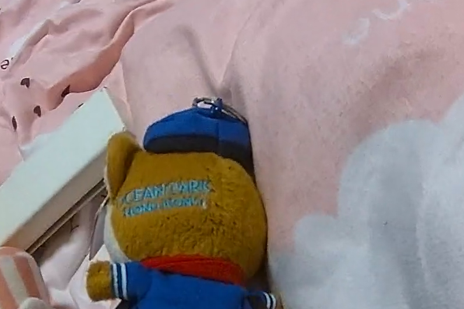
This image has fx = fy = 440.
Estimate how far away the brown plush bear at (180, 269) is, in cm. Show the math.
Real size ≈ 5.9 cm
Opposite edges: (86, 286), (264, 256)
Size in the image = √((264 − 86)² + (286 − 256)²) = 181 px
Depth = focal length × real size / size in the image = 440 × 5.9 / 181 = 14.3 cm
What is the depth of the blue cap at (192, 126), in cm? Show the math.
Real size ≈ 3.4 cm
Opposite edges: (160, 119), (250, 140)
Size in the image = √((250 − 160)² + (140 − 119)²) = 92 px
Depth = focal length × real size / size in the image = 440 × 3.4 / 92 = 16.3 cm
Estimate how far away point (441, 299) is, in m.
0.095
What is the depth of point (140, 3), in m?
0.465
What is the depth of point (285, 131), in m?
0.154
